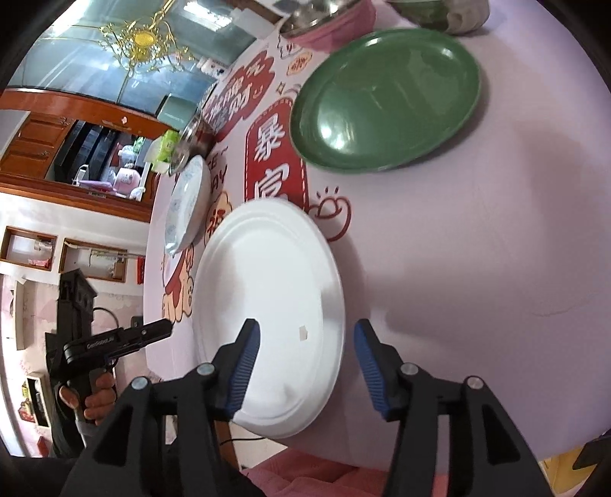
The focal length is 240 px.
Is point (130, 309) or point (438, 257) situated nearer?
point (438, 257)

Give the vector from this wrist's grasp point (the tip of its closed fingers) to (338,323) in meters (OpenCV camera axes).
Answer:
(0.018, -0.001, 0.006)

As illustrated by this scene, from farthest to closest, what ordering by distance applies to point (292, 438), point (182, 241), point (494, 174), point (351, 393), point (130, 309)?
point (130, 309) → point (182, 241) → point (292, 438) → point (351, 393) → point (494, 174)

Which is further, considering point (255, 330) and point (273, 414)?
point (273, 414)

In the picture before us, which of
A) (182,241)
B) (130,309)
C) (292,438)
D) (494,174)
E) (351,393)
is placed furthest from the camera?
(130,309)

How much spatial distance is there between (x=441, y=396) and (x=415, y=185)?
12.1cm

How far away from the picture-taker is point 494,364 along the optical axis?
0.09m

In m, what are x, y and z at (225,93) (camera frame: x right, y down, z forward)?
(-0.200, -0.416, 0.435)

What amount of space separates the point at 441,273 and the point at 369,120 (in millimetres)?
127

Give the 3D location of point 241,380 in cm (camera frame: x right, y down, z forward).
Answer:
(-2.6, 4.8, 8.4)

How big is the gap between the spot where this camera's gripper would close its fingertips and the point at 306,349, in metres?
0.05

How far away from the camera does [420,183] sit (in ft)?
0.43

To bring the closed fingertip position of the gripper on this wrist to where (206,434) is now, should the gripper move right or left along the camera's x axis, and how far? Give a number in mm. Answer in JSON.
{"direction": "left", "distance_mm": 29}

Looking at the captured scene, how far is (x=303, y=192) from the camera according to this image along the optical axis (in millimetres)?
198

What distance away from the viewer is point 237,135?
317mm

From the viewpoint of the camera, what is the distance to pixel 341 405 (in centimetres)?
14.3

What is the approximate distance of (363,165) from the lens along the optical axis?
0.14 metres

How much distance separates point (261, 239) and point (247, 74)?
1.388ft

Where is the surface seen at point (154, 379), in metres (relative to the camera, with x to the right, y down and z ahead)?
(-1.233, 0.938, 1.432)

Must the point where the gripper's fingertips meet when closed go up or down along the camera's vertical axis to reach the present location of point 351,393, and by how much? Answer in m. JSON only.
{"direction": "down", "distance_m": 0.053}

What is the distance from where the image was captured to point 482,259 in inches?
3.97

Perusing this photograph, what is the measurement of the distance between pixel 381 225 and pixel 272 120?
0.700ft

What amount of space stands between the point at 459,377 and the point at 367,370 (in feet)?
0.20

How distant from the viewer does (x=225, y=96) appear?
0.43m

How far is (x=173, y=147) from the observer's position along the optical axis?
0.64 m

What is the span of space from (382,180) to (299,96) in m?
0.14

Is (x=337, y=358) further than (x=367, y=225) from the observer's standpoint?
No
